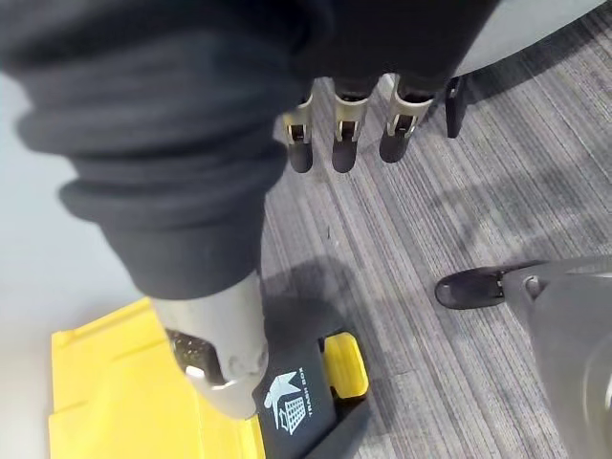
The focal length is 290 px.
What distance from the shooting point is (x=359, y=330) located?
63.1cm

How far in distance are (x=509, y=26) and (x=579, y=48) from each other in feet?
1.195

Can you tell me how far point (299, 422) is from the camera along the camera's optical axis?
0.376 metres

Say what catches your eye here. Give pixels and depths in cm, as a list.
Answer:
- lid (114, 392): 35.5 cm

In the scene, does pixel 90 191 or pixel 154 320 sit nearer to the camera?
pixel 90 191

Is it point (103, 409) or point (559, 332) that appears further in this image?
point (103, 409)

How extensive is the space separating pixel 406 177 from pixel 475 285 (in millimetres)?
257

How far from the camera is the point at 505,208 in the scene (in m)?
0.530

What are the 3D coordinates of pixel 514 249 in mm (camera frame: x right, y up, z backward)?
(389, -17, -514)

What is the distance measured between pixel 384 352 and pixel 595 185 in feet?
1.528

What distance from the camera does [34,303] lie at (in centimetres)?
45.3

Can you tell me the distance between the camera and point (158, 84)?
3.4 centimetres

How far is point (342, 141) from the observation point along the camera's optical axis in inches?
6.44

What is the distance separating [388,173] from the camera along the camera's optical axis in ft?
2.131

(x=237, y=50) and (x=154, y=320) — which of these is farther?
(x=154, y=320)

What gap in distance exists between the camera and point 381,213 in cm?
64.5

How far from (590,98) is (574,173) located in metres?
0.137

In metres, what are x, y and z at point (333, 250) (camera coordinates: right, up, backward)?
(0.088, -0.025, -0.691)
